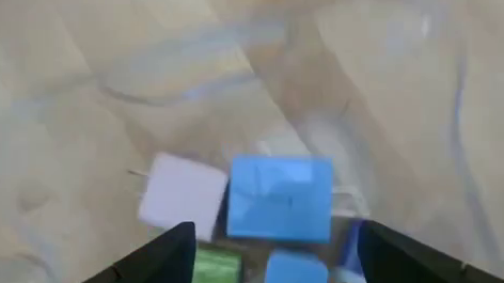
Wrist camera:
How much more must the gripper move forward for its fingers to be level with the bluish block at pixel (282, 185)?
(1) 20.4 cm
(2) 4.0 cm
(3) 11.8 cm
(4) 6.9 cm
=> (4)
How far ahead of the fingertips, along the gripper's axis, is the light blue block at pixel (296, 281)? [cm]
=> 2.5 cm
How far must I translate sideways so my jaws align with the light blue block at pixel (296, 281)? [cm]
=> 1.0 cm right
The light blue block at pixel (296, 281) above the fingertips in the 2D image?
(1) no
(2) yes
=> (1)
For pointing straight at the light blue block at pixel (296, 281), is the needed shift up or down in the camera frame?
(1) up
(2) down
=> (2)
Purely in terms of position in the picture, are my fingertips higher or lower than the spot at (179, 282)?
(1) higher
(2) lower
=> (1)
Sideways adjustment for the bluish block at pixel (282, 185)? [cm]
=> 0.7 cm right
